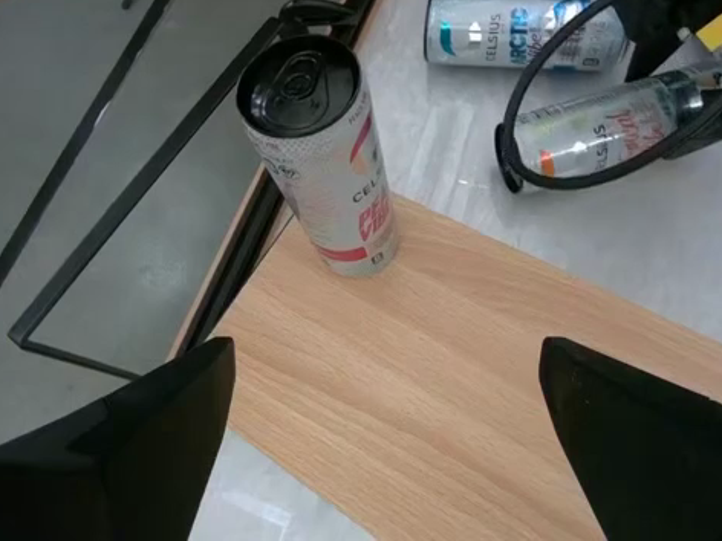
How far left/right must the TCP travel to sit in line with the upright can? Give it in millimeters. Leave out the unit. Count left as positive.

+18

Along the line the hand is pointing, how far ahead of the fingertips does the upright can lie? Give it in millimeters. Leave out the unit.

116

